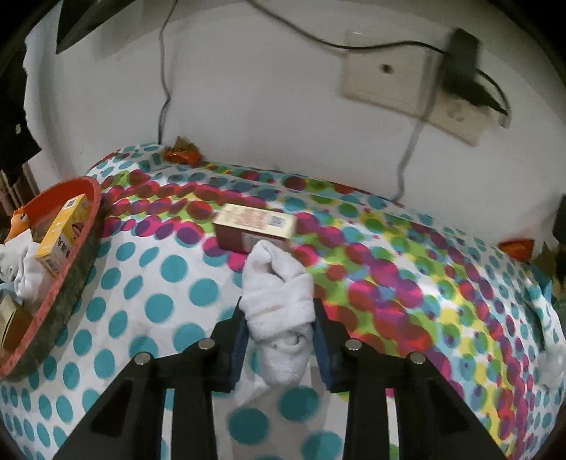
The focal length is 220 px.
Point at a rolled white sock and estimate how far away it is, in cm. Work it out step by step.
Pixel: (278, 301)
Edges: (245, 314), (314, 310)
Apparent span = √((314 - 245)² + (314 - 310)²) = 69 px
Real span ≈ 3.2 cm
Distance = focal length × real span / apparent span = 220 × 3.2 / 69 = 10.2 cm
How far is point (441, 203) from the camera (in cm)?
22.0
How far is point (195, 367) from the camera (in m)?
0.062
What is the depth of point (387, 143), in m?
0.205
